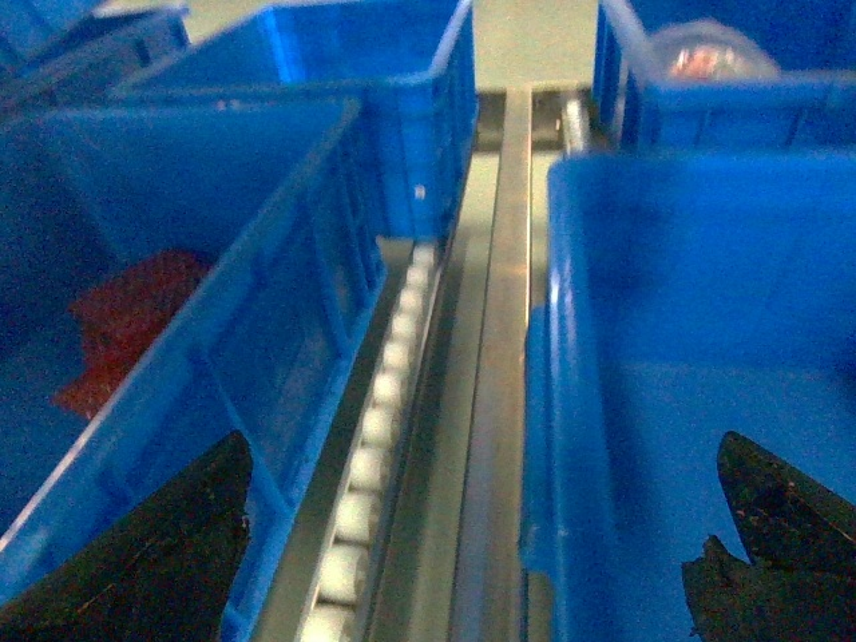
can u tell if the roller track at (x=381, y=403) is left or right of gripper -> left
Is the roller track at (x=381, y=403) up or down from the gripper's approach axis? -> down
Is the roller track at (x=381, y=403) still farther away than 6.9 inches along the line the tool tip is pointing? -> yep
